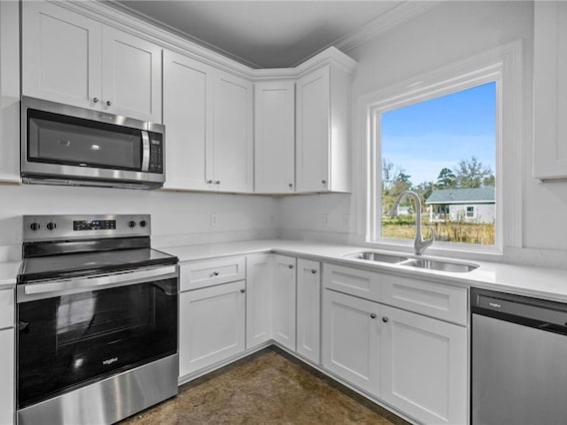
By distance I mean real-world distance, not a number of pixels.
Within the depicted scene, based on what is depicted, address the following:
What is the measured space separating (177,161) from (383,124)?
1.80 metres

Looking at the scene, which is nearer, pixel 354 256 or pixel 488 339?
pixel 488 339

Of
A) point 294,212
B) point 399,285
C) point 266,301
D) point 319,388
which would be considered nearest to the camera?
point 399,285

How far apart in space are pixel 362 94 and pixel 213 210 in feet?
5.70

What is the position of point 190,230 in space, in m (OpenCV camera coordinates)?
(-0.86, 0.17, 2.63)

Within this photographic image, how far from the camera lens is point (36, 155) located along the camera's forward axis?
1.57 m

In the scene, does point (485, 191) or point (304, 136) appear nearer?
point (485, 191)

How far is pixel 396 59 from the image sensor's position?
2390 mm

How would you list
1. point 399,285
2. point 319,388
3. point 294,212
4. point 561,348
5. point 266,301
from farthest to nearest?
point 294,212 → point 266,301 → point 319,388 → point 399,285 → point 561,348

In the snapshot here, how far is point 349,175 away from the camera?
2.68m

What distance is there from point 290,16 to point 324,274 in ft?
6.78

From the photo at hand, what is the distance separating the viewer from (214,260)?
2.13 m

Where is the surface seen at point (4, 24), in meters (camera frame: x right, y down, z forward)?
(-1.52, -1.02, 1.51)

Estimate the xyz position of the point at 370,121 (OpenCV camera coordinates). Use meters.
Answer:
(0.77, -0.82, 2.62)

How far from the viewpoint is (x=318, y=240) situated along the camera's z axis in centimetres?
295

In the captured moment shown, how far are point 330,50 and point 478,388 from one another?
2444mm

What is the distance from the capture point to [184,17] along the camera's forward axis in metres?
2.34

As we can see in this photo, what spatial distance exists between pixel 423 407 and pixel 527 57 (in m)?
2.08

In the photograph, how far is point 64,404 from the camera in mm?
1444

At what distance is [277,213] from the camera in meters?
3.37

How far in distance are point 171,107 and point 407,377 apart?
238cm

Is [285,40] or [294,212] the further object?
[294,212]

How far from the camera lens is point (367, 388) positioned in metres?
1.85
